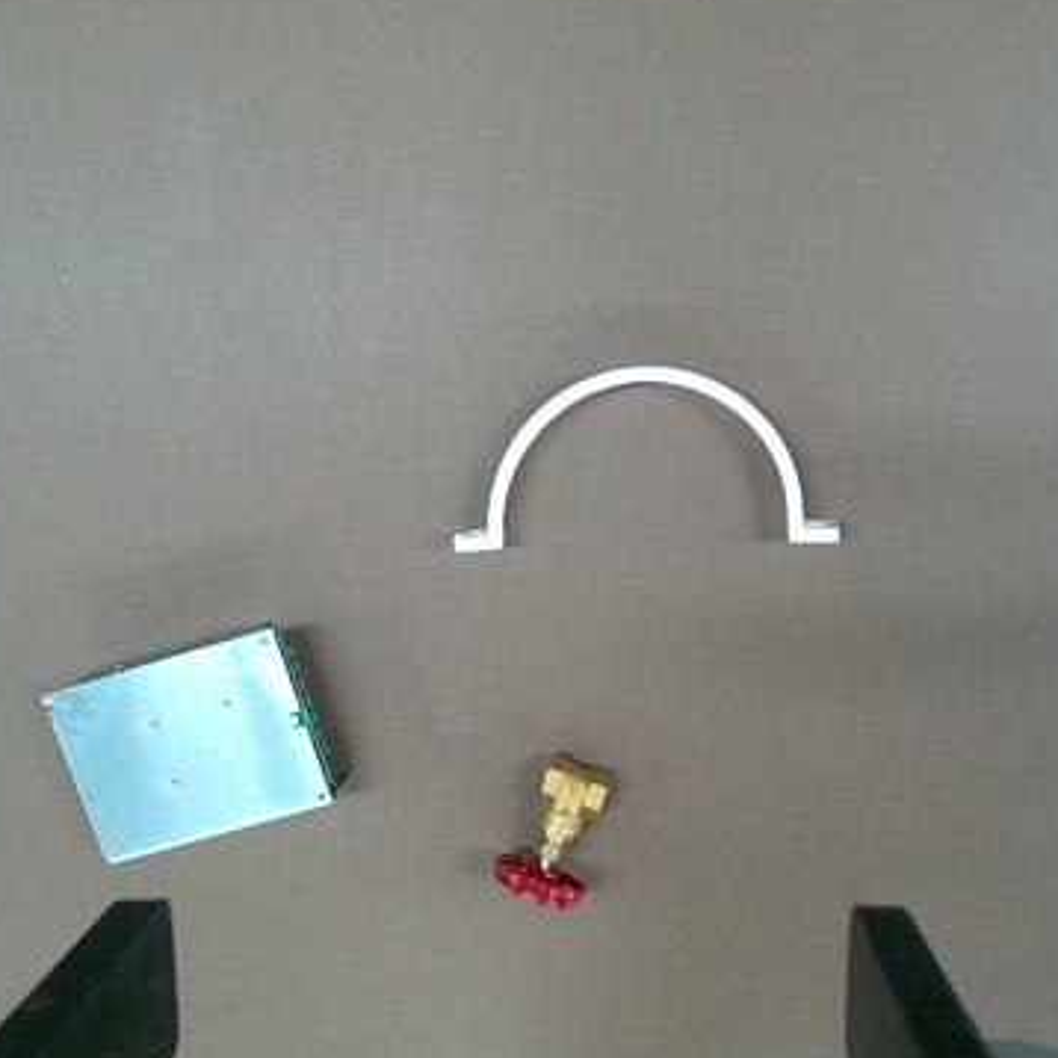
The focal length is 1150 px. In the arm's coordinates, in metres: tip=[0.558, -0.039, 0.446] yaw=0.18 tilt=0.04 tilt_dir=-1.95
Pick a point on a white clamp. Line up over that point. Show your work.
White clamp: at (799, 530)
Going straight down, the gripper lands at: (583, 548)
Gap right in the image ≈ 0.112 m
Gap up in the image ≈ 0.011 m
Image right, in the arm's axes = (cos(yaw), sin(yaw)) = (cos(0.18), sin(0.18)) = (0.984, 0.179)
Image up, in the arm's axes = (-sin(yaw), cos(yaw)) = (-0.179, 0.984)
Move = gap right × image right + gap up × image up = 0.112 × (0.984, 0.179) + 0.011 × (-0.179, 0.984) = (0.108, 0.031) m
Target = tip + move = (0.558, -0.039) + (0.108, 0.031) = (0.666, -0.008) m
Length of the move = √(0.108² + 0.031²) = 0.112 m
Already lined up (within 0.02 m)? 0.112 ≥ 0.02, so no
